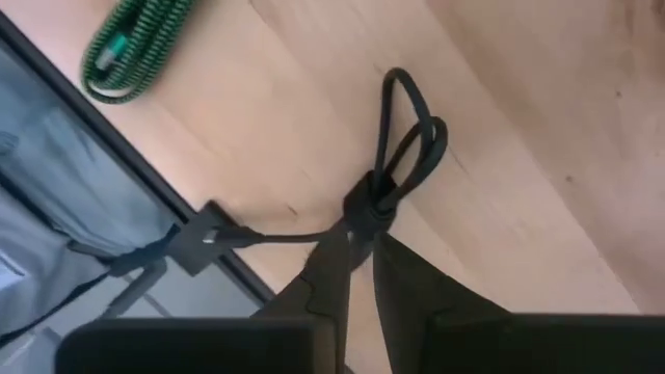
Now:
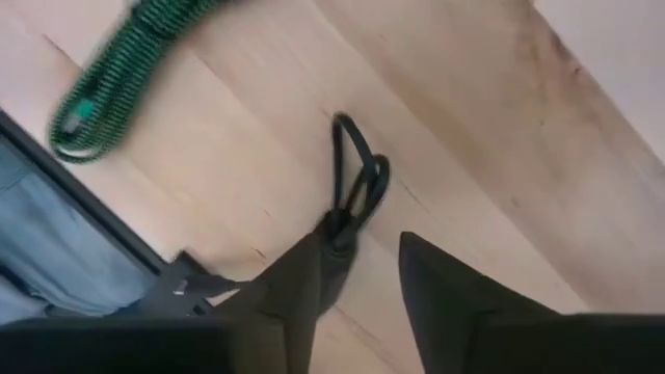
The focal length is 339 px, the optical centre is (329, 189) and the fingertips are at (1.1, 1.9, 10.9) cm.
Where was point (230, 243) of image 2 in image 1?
[262, 199]
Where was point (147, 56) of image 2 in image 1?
out of view
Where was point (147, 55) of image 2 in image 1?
out of view
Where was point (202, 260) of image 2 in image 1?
[230, 211]
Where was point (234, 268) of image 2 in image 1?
[264, 222]
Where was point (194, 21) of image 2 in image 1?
out of view
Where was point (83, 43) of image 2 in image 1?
out of view
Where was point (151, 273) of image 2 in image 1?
[178, 220]
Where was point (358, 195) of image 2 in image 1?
[403, 159]
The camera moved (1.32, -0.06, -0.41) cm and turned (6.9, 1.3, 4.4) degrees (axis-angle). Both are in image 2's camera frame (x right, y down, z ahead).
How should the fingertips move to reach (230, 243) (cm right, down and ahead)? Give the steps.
Same point in image 1: (262, 199)
Lens distortion: small
With the camera's turn undone = (262, 199) rotated by (-6.9, -1.3, -4.4) degrees = (256, 246)
Disparity in x = 256 - 230 = 26 px
Pixels from centre = 256 - 329 = -73 px
Depth = (focal length × move right - pixels from centre × move ahead) / disparity = (339 × 1.32 - (-73) × (-0.41)) / 26 = (447.48 - 29.93) / 26 = 417.55 / 26 = 16.1 cm
Right of the camera = (x - centre x) × depth / focal length = (230 - 329) × 16.1 / 339 = -4.7 cm
Down from the camera = (y - centre y) × depth / focal length = (243 - 189) × 16.1 / 339 = 2.6 cm
From the fingertips = (right, down, depth) - fingertips = (-4.7, 2.6, 16.1) - (1.1, 1.9, 10.9) = (-5.8, 0.7, 5.2) cm
Would the fingertips close on that exact spot? no
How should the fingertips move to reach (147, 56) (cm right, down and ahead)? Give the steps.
Same point in image 1: out of view, so can't triangulate
Depth ≈ 12.8 cm
Right of the camera ≈ -7.0 cm
Down from the camera ≈ -5.1 cm
From the fingertips = (right, down, depth) - fingertips = (-7.0, -5.1, 12.8) - (1.1, 1.9, 10.9) = (-8.1, -7.0, 1.9) cm
Would the fingertips close on that exact spot? no
